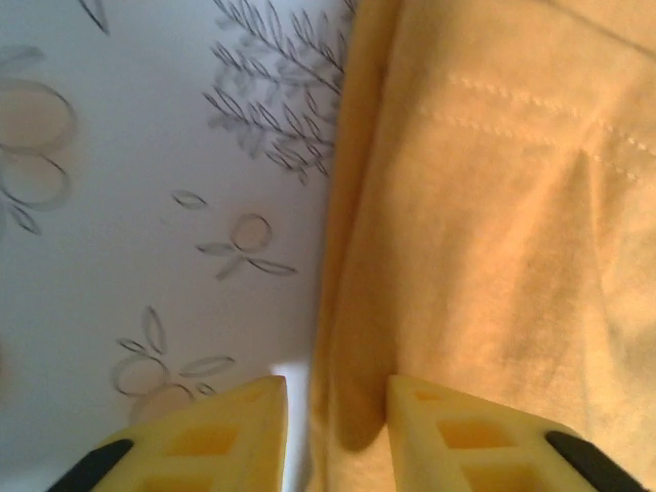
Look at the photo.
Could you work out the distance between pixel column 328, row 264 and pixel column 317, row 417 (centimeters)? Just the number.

4.0

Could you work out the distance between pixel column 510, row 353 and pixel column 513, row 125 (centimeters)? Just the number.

5.9

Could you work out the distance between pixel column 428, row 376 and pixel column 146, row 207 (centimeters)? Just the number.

7.5

